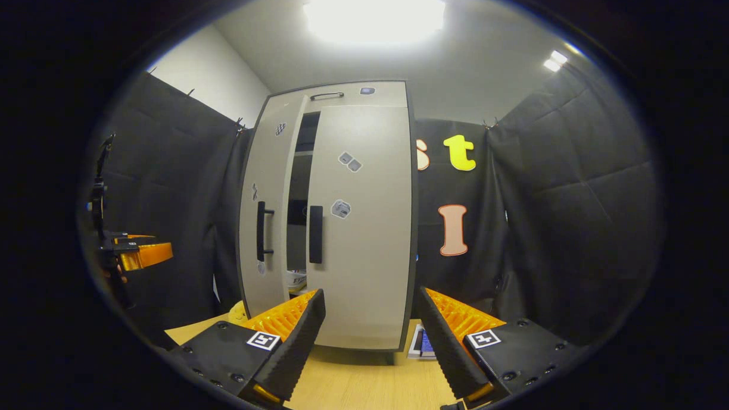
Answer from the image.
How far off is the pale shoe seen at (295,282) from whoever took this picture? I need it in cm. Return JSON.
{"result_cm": 44.8}

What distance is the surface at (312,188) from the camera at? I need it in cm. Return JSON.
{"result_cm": 44.4}

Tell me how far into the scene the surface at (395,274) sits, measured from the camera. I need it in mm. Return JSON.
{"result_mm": 415}

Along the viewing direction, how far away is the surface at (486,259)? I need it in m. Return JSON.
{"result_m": 0.877}

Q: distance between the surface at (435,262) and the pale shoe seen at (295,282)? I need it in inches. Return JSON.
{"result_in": 30.0}

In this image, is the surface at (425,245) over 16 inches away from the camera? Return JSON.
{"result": true}

